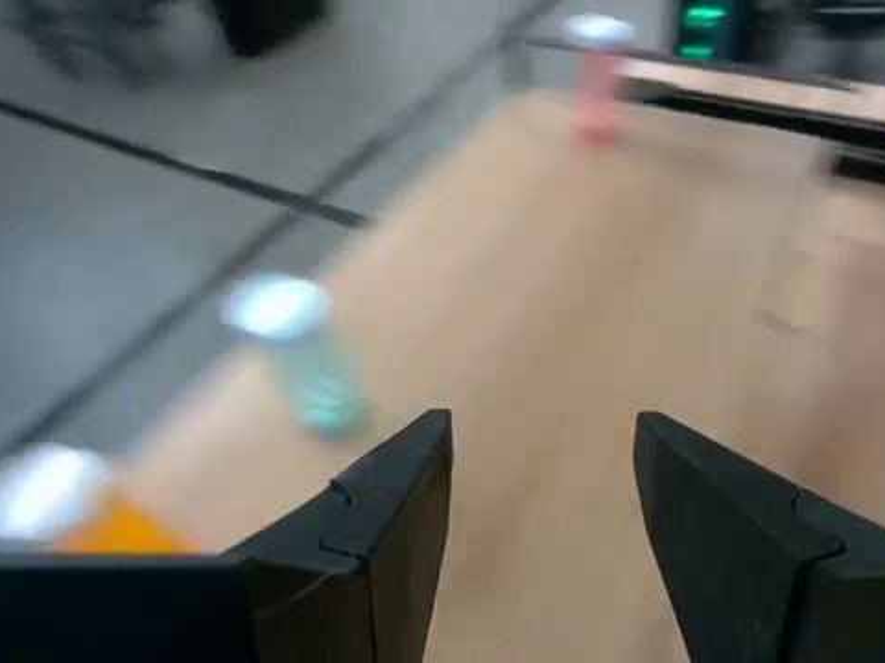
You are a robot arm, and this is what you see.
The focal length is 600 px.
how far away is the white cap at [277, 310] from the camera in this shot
Approx. 19 cm

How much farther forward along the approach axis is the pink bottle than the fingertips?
Approx. 25 cm

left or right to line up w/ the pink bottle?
Right

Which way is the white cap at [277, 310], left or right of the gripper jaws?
Left

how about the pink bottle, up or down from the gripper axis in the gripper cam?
Up

